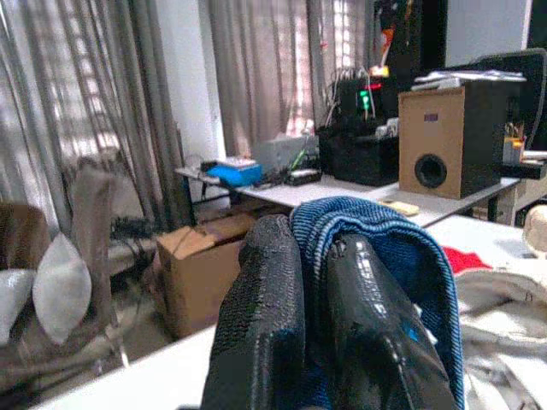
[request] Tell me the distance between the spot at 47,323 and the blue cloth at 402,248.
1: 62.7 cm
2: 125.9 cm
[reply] 2
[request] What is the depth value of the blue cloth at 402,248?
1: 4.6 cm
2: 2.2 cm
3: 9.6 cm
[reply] 3
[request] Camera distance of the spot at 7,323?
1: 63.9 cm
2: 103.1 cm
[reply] 2
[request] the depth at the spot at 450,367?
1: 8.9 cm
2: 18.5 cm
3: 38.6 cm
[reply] 1
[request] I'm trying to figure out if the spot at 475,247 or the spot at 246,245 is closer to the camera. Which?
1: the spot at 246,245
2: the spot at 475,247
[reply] 1
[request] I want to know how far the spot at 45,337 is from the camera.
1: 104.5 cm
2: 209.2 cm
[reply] 1
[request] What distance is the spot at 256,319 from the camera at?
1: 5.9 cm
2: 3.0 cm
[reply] 1
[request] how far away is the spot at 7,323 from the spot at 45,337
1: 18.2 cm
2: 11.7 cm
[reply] 2
